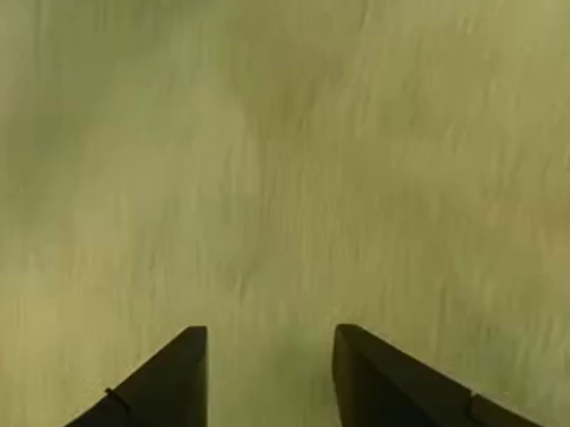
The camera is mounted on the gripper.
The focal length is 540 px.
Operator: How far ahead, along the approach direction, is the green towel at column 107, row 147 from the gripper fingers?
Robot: 2.7 in
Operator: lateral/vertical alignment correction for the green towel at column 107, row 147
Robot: Left by 1.8 in, up by 1.1 in
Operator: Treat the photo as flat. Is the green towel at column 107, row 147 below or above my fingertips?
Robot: Above
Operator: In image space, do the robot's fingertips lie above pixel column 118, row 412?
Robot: Yes
